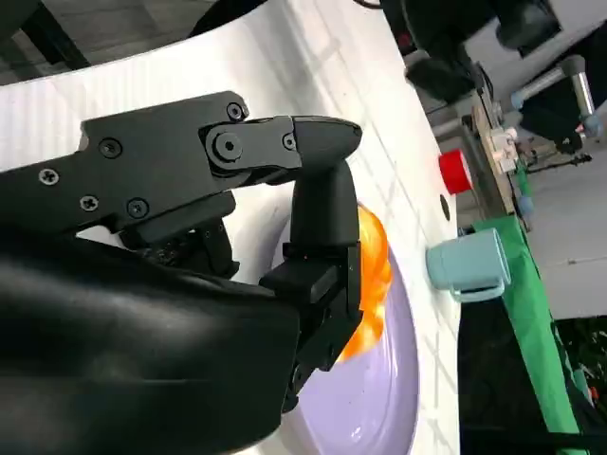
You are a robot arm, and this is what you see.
camera to the spot at <259, 261> distance pls
23.8 centimeters
Where in the image do you see an orange bread, and how far from the camera (in cm)? If it isn't there, say "n/a".
<372, 275>, 27.8 centimeters
The plate at <379, 399> or the spot at <59, 132>, which one's closer? If it isn't there, say "n/a".
The spot at <59, 132>
Is the spot at <229, 75> set back farther from the camera than the spot at <298, 422>?
Yep
